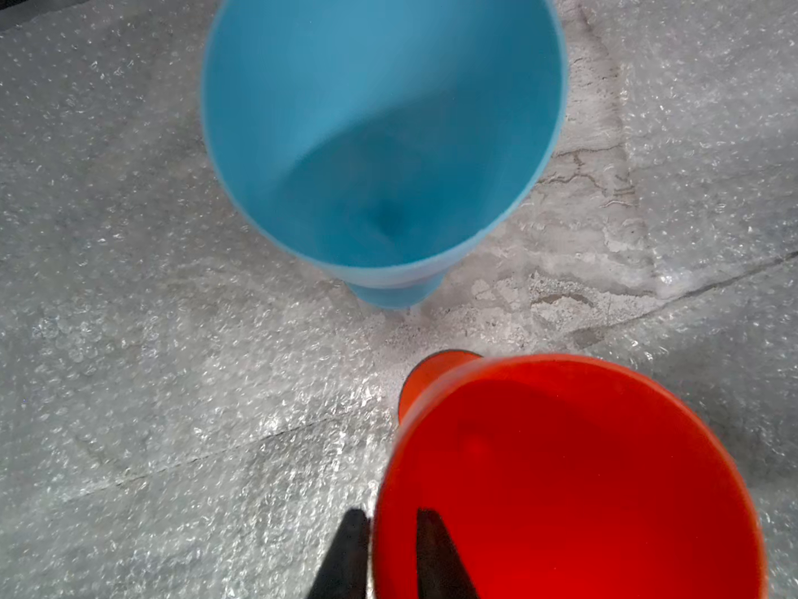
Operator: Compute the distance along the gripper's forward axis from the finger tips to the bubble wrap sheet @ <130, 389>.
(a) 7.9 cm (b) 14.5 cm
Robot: b
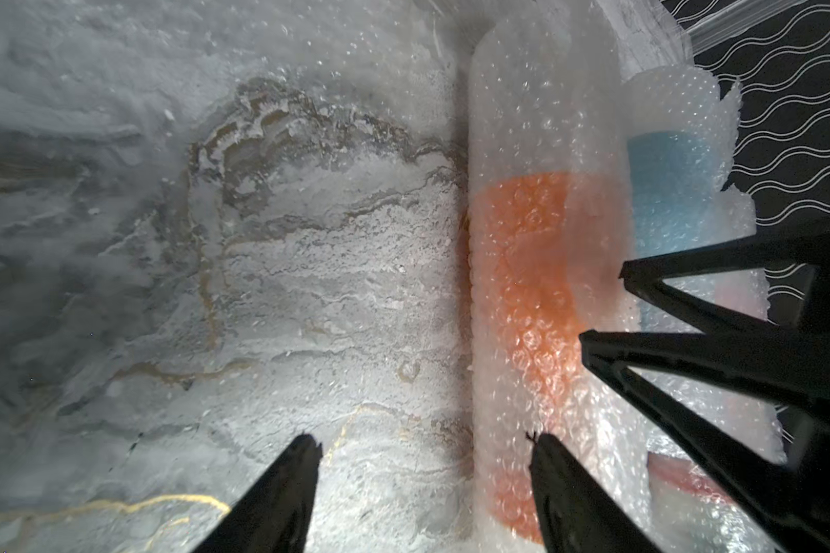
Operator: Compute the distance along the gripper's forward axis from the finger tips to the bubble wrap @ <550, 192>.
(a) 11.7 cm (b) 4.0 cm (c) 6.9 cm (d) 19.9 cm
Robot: a
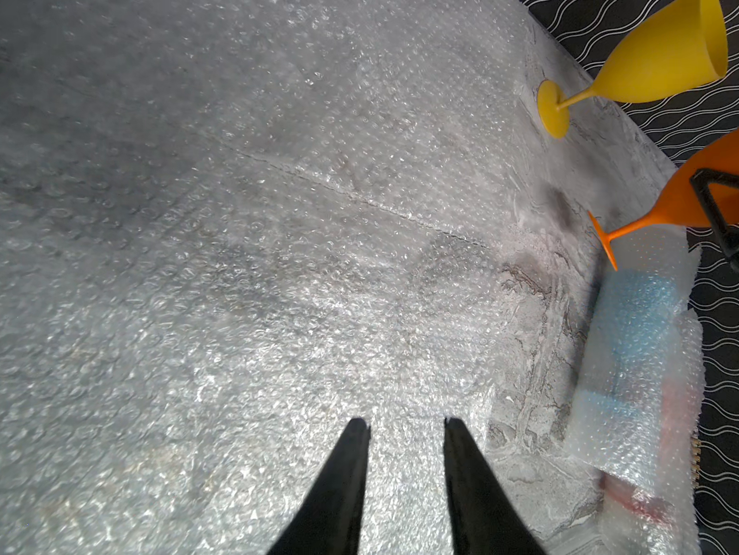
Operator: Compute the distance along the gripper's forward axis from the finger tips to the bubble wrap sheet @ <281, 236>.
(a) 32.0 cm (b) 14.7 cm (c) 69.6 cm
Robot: b
